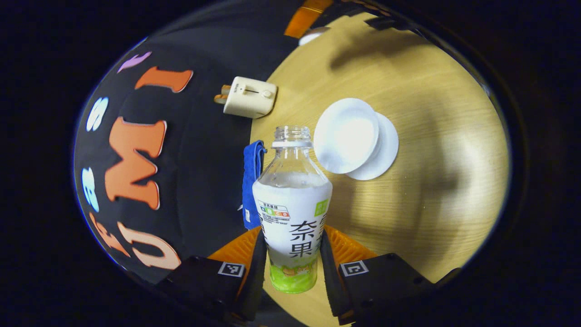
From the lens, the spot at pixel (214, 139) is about 20 in away.
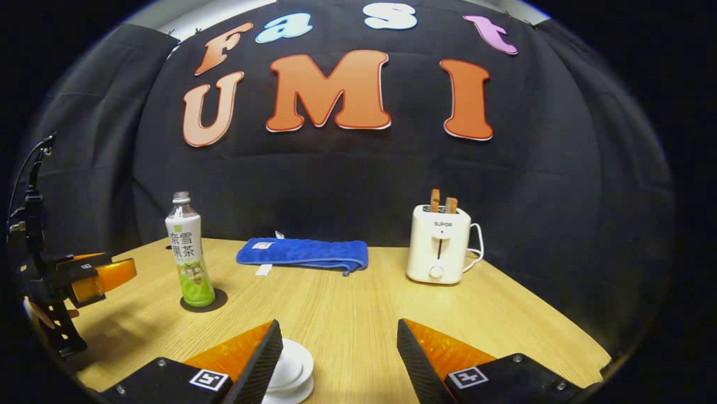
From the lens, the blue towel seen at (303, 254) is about 22 in away.
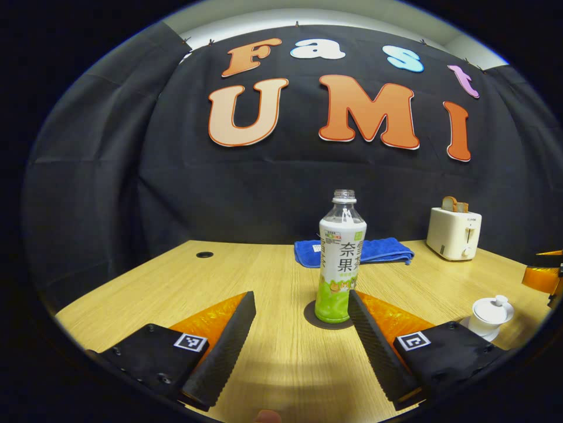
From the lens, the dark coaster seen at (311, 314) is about 10 in away.
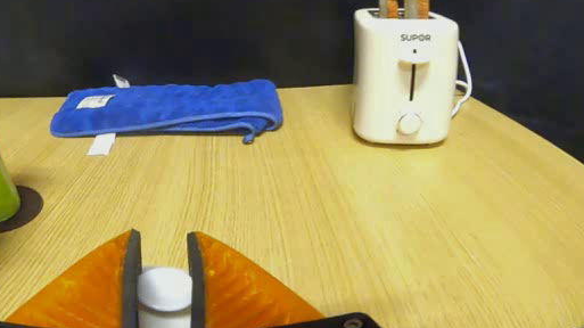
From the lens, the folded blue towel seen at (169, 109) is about 20 in away.
